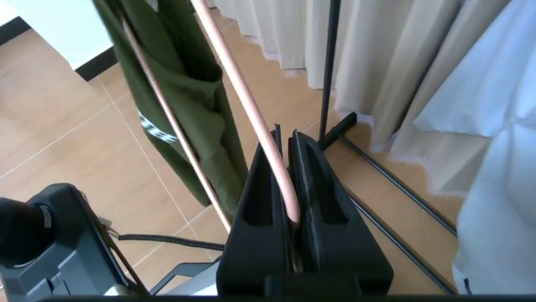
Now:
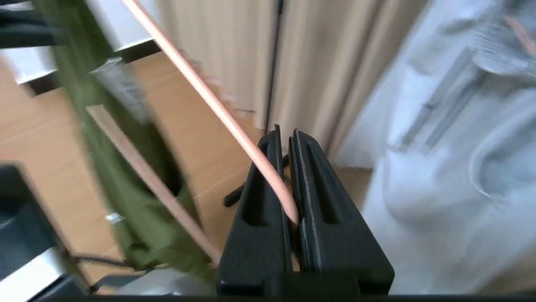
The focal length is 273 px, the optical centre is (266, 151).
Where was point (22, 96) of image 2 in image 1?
[79, 81]
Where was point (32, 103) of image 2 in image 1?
[89, 87]
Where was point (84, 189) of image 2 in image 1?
[147, 169]
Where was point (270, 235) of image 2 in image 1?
on the gripper
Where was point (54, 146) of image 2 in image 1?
[113, 129]
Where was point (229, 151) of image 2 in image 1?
[283, 116]
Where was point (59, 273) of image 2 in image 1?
out of view
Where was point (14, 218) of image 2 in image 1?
[77, 249]
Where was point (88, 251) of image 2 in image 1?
[161, 229]
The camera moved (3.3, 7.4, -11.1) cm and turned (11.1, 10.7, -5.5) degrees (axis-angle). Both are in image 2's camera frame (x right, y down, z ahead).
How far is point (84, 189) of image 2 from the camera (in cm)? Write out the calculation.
Match in image 1: (147, 169)
Lens distortion: small
With the camera's turn undone = (147, 169) rotated by (-11.1, -10.7, 5.5) degrees = (71, 213)
Disparity in y = 213 - 189 = 24 px
Pixels from centre = 213 - 151 = 62 px
Depth = (focal length · move down - pixels from centre · move ahead) / disparity = (273 · 7.4 - 62 · (-11.1)) / 24 = (2020.2 - (-688.2)) / 24 = 2708.4 / 24 = 112.9 cm
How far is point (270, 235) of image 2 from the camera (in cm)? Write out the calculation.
Match in image 1: it moves with the camera, so can't triangulate
Depth by eye ≈ 7.9 cm
